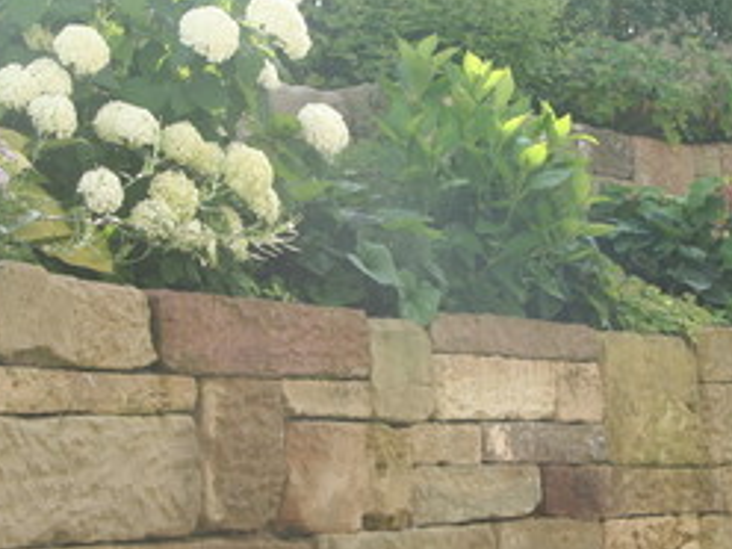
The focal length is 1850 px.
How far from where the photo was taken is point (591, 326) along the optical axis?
6776 millimetres

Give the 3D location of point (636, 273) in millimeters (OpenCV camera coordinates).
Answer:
(1127, -6, 7678)

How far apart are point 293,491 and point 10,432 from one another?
1.04m

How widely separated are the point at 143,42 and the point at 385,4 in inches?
112

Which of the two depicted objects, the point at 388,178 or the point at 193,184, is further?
the point at 388,178

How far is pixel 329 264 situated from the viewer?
597cm

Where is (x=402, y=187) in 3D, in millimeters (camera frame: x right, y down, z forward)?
(130, -304, 6463)

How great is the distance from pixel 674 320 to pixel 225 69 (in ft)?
7.23

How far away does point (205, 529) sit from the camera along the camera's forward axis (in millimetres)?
5185

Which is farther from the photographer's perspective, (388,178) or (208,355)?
(388,178)

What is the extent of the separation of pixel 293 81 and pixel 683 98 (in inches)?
81.2

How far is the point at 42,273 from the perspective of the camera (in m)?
4.76

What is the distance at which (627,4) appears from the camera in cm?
1102

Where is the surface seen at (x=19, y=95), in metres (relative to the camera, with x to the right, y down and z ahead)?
(-0.97, -0.50, 5.28)

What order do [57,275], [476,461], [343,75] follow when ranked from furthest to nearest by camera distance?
1. [343,75]
2. [476,461]
3. [57,275]

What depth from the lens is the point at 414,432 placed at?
5.85 m

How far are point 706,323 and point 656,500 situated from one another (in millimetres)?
799

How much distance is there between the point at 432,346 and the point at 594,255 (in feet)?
3.62

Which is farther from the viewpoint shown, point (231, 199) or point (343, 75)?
point (343, 75)

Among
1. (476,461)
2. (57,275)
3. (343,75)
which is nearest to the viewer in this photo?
(57,275)

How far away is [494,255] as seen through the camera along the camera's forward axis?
254 inches

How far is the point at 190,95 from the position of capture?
5.62m

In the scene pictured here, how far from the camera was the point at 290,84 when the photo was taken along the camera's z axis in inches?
316
